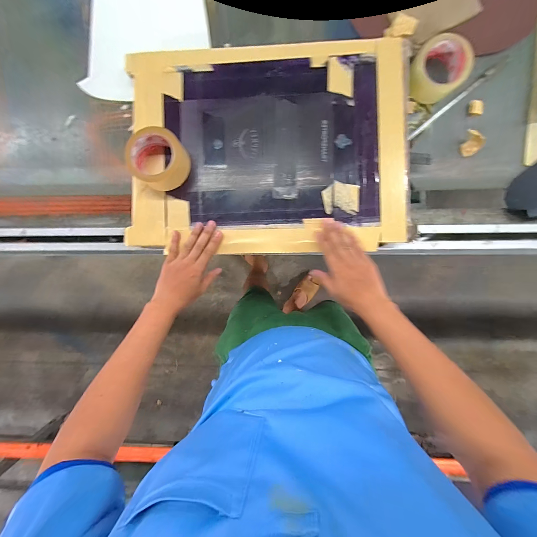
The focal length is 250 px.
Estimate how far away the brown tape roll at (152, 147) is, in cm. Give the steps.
Edges: (125, 161), (191, 161)
Physical size: about 12.7 cm
Apparent size = 191 - 125 = 66 px
Depth = focal length * physical size / apparent size = 250 * 12.7 / 66 = 48.1 cm
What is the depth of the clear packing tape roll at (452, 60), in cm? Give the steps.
Edges: (440, 33), (440, 101)
Physical size: about 13.1 cm
Apparent size = 101 - 33 = 68 px
Depth = focal length * physical size / apparent size = 250 * 13.1 / 68 = 48.2 cm
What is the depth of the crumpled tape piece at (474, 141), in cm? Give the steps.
Edges: (478, 130), (464, 157)
Physical size: about 6.2 cm
Apparent size = sqrt((478 - 464)^2 + (157 - 130)^2) = 30 px
Depth = focal length * physical size / apparent size = 250 * 6.2 / 30 = 51.7 cm
